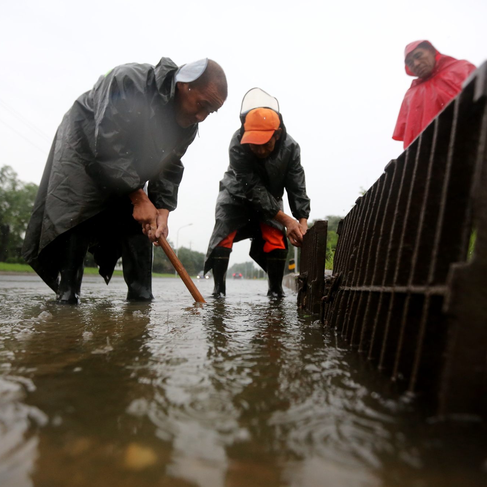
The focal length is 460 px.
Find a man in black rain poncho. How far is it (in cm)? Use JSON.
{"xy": [119, 172], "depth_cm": 169.1}
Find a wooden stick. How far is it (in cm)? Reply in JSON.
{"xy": [180, 270], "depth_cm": 198.1}
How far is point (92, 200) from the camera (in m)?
1.788
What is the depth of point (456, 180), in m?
0.815
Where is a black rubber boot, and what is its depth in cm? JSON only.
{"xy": [71, 269], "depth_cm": 183.2}
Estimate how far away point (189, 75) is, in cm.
169.8
